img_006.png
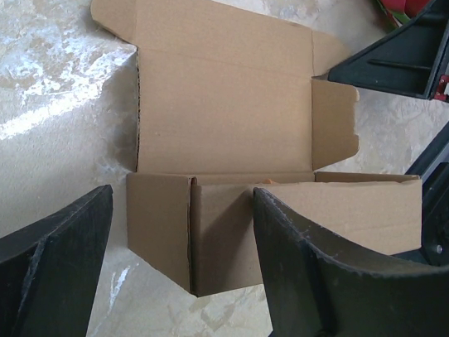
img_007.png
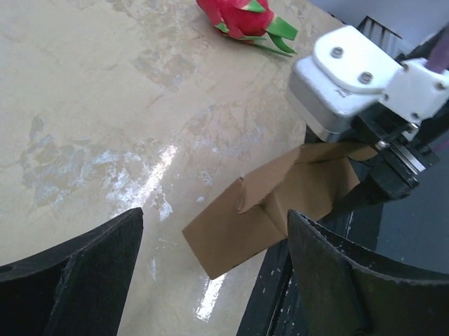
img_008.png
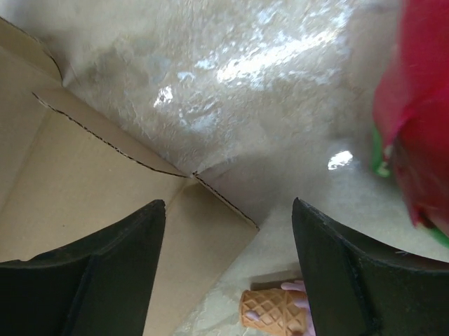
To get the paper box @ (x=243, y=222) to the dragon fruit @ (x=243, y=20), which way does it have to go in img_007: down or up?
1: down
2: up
2
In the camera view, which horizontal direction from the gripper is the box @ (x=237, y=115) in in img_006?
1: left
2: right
2
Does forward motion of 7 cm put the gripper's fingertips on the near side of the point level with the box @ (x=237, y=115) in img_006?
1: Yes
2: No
1
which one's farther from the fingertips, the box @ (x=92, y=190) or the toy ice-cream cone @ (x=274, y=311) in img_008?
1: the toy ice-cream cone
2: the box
2
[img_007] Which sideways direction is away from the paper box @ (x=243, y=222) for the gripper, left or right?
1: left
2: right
1
